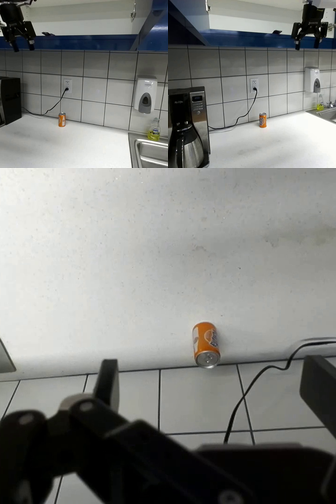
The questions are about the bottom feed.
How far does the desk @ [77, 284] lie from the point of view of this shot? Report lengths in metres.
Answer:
In this image, the depth of the desk @ [77, 284] is roughly 0.755 metres.
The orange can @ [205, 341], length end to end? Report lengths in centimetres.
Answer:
Based on the photo, the length of the orange can @ [205, 341] is estimated at 10.6 centimetres.
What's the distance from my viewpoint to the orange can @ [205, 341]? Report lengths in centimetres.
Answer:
The camera is separated from the orange can @ [205, 341] by 75.0 centimetres.
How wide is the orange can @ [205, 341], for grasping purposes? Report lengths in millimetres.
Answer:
The true width of the orange can @ [205, 341] is 54 millimetres.
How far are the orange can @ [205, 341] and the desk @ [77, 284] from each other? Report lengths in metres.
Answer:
The segment joining the orange can @ [205, 341] and the desk @ [77, 284] has a length of 0.308 metres.
